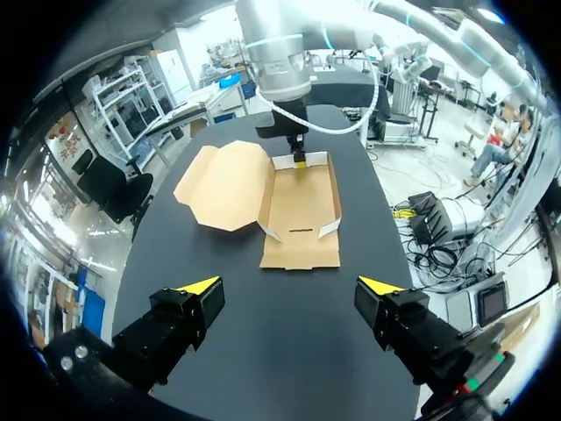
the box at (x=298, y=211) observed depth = 38.6 centimetres
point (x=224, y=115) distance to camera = 204.3 centimetres
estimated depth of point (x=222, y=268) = 33.4 centimetres
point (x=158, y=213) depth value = 46.7 centimetres
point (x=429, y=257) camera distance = 84.4 centimetres
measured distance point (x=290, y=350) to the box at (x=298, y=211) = 26.7 centimetres
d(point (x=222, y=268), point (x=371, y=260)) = 27.9 centimetres
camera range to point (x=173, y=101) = 248.2 centimetres
